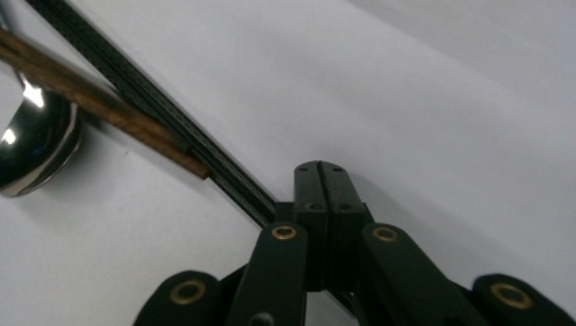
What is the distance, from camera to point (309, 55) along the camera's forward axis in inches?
5.05

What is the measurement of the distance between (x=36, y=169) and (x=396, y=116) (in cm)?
13.1

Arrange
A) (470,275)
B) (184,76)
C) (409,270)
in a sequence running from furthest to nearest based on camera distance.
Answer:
(184,76)
(470,275)
(409,270)

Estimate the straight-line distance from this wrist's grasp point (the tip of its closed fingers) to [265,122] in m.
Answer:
0.03

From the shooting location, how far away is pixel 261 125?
12.0 cm

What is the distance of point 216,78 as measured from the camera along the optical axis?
0.13 metres

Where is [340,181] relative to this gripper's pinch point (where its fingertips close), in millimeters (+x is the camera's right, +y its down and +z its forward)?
(6, -1, -27)

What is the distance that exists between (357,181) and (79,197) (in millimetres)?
107

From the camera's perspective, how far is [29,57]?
4.70 inches

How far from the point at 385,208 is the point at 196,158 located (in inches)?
2.95

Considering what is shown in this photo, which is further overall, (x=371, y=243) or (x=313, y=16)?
(x=313, y=16)

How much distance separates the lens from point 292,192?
0.10 metres

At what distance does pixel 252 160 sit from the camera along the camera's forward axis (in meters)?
0.12

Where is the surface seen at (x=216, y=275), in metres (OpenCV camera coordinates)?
(-0.023, 0.037, 0.097)

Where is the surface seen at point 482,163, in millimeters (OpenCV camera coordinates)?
(76, 0, 115)

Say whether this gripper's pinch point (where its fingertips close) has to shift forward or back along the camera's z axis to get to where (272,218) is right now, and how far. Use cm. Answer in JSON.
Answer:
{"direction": "back", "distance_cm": 2.1}

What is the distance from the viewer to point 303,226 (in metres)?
0.07

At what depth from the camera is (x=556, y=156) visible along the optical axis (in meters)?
0.12

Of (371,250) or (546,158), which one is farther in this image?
(546,158)

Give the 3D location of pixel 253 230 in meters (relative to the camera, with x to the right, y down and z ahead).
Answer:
(-0.011, 0.021, 0.091)

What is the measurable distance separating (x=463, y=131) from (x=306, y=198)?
0.265ft

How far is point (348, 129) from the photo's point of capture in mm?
119

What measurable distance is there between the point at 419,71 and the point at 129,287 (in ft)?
0.46

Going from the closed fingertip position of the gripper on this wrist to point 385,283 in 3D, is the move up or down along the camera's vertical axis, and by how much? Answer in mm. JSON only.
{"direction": "down", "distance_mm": 16}

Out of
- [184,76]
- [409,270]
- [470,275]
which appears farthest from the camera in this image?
[184,76]

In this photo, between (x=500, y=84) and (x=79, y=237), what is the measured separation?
178 millimetres

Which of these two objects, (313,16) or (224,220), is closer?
(224,220)
